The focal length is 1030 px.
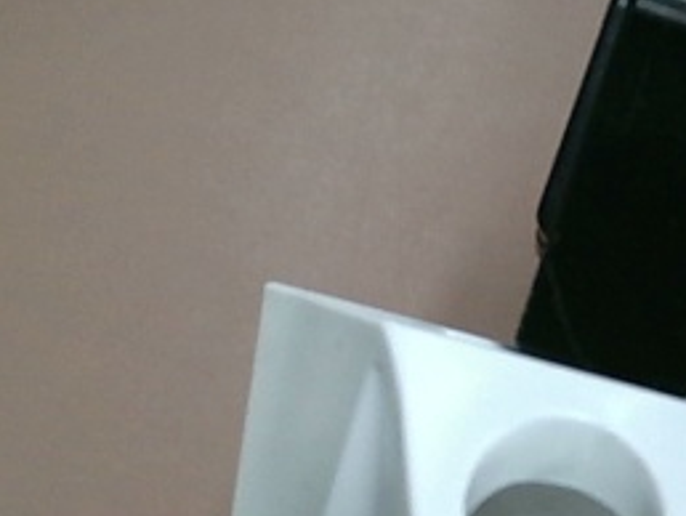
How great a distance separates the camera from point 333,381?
0.147 meters

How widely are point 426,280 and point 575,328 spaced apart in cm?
35.6

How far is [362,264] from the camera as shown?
57.8 cm

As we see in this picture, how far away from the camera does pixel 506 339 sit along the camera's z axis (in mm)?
569

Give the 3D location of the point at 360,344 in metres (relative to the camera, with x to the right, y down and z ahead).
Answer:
(0.003, 0.012, 0.143)

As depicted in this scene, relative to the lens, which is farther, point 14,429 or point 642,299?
point 14,429

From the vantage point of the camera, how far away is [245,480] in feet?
0.528

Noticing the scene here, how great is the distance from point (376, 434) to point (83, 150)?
0.475 meters

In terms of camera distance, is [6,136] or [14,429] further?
[6,136]

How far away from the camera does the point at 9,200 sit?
573mm

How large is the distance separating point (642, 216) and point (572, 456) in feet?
0.276

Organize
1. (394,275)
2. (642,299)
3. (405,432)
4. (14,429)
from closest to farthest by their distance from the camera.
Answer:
(405,432) → (642,299) → (14,429) → (394,275)

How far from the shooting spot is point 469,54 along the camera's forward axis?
24.71 inches

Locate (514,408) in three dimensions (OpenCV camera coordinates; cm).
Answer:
(2.3, 2.0, 13.3)

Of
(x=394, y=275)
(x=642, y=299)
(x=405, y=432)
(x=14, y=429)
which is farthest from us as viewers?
(x=394, y=275)

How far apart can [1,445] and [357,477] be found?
0.430 metres

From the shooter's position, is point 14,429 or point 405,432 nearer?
point 405,432

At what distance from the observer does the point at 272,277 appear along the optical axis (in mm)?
571

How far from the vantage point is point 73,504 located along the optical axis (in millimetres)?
523

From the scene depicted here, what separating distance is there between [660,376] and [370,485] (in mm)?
107

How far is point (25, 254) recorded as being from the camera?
56.4 cm

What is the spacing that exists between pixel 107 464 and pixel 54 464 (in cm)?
2.5

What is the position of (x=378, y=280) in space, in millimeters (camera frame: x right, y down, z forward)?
(21, 13, 575)
